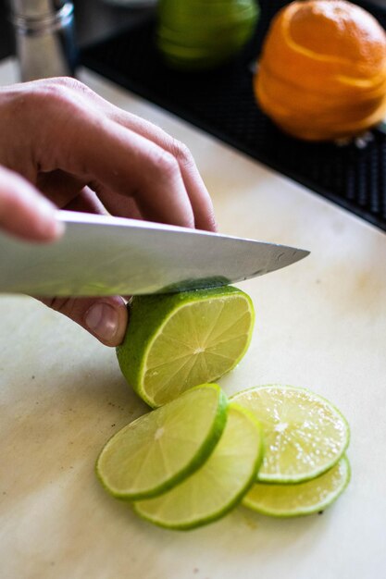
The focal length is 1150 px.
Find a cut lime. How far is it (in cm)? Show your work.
Position in the image: (183, 340)
Endpoints: (123, 373), (252, 304)
Size in the image = √((252 − 123)² + (373 − 304)²) = 146 px
Real size ≈ 5.5 cm
Distance from the camera = focal length × real size ÷ size in the image = 1150 × 5.5 ÷ 146 = 43.3 cm
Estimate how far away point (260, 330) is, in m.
0.48
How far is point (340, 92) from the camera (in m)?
0.54
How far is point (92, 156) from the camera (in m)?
0.42
